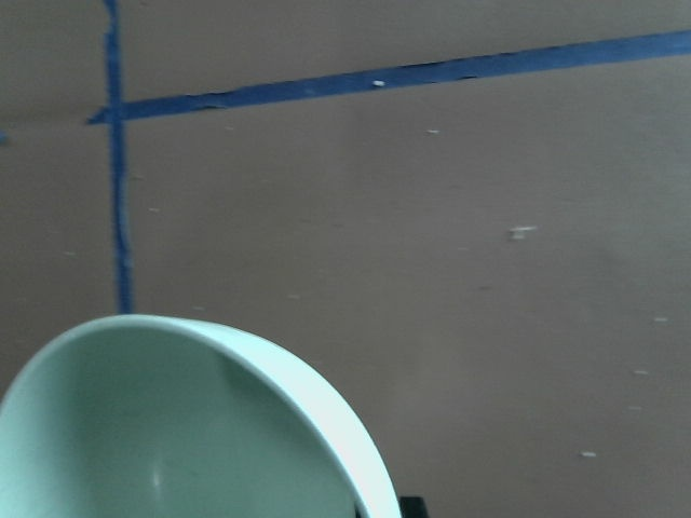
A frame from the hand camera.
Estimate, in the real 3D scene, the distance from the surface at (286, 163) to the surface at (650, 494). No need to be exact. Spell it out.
twenty-two centimetres
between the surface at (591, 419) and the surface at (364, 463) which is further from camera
the surface at (591, 419)
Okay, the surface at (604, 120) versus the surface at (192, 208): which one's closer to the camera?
the surface at (604, 120)
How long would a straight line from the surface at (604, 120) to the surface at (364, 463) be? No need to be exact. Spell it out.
eighteen centimetres
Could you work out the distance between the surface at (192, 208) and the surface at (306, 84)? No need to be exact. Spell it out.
nine centimetres
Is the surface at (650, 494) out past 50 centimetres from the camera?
no
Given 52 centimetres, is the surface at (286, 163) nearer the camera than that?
yes
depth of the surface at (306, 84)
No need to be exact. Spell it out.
twenty-five centimetres
